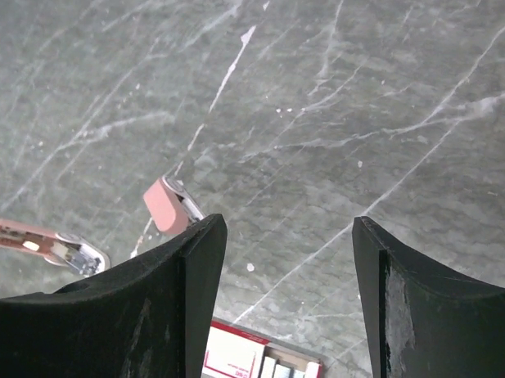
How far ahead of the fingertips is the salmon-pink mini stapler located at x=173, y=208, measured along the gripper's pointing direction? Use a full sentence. Projected onto the approach axis, the distance from the fingertips to the salmon-pink mini stapler located at x=173, y=208 comes to 91mm.
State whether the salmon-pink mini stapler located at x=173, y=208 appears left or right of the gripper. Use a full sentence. The side of the gripper that the salmon-pink mini stapler located at x=173, y=208 is on is the left.
